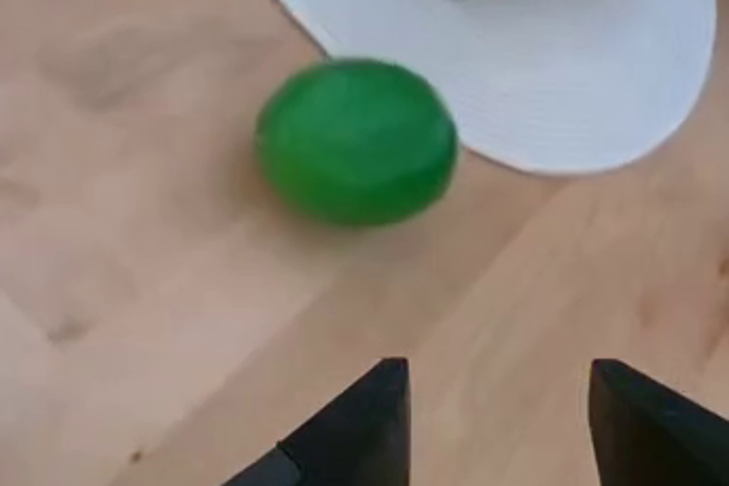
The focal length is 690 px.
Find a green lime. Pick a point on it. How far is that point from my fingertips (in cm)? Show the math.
Where the fingertips would meet: pixel (497, 392), depth: about 11.0 cm
Green lime: pixel (354, 119), depth: about 25.7 cm
Ahead = object depth - fingertip depth = 25.7 - 11.0 = 14.7 cm
Right of the fingertips: about -3.9 cm
Down from the fingertips: about -7.6 cm
Distance = sqrt(ahead^2 + right^2 + down^2) = sqrt(14.7^2 + (-3.9)^2 + (-7.6)^2) = 17.0 cm
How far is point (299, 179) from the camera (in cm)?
25.7
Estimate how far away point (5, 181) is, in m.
0.24
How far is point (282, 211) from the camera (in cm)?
29.6
